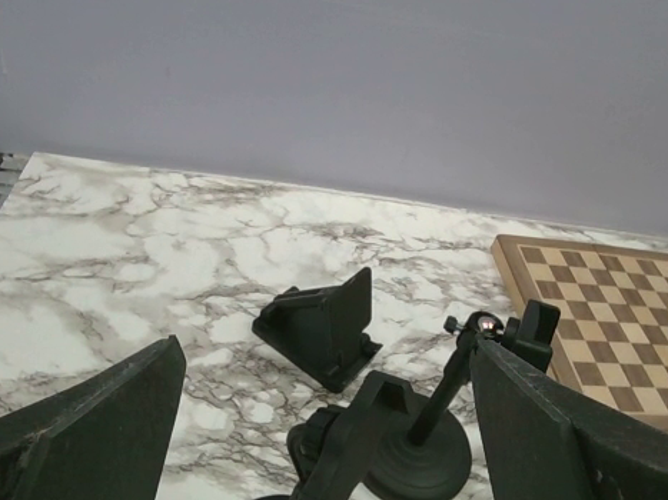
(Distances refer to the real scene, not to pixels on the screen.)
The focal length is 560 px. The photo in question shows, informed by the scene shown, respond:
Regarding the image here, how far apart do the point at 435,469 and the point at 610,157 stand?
20.68 inches

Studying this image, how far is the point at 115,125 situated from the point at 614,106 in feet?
2.060

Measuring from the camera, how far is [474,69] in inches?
26.59

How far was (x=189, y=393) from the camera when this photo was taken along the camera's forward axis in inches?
19.53

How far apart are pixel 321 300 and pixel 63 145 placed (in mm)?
428

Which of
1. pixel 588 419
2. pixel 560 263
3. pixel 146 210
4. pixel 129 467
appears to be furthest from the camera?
pixel 560 263

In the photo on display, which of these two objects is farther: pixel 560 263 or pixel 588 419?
pixel 560 263

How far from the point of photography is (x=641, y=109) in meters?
0.722

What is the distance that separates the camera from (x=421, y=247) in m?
0.718

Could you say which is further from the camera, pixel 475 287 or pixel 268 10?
pixel 475 287

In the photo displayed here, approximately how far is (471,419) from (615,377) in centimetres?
17.7

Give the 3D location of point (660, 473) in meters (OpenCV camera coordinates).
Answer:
(0.036, 0.025, 0.059)

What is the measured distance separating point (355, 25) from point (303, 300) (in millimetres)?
320

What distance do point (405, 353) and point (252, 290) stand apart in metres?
0.176

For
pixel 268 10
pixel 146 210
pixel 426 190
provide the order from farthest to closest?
pixel 426 190 > pixel 146 210 > pixel 268 10

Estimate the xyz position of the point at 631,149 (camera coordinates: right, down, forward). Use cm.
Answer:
(40.8, -13.8, 76.1)

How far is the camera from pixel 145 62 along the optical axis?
2.132 feet

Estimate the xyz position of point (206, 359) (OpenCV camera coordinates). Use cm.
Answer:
(-12.0, 10.3, 52.7)

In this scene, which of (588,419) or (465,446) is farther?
(465,446)

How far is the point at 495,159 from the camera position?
760mm

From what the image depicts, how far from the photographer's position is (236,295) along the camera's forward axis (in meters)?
0.595

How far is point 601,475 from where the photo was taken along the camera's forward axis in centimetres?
7.1

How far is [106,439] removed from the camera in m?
0.103
